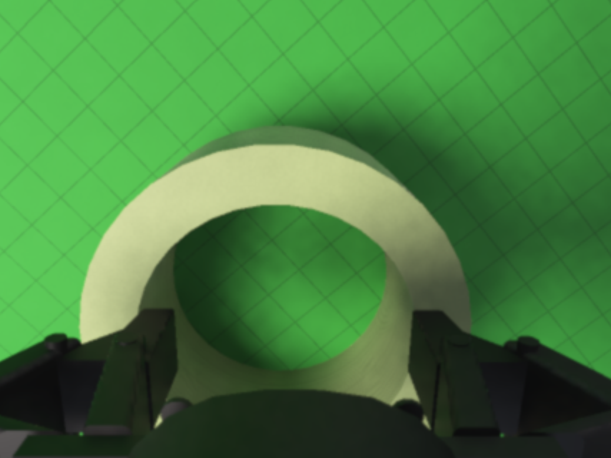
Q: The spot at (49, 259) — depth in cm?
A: About 18.8 cm
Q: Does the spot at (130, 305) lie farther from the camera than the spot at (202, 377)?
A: No
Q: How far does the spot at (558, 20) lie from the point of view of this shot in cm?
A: About 17.1 cm
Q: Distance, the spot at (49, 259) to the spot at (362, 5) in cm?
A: About 13.5 cm
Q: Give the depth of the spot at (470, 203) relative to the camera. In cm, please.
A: About 18.7 cm
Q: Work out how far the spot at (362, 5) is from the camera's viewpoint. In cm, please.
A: About 16.8 cm
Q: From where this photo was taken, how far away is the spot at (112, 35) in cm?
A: About 16.9 cm
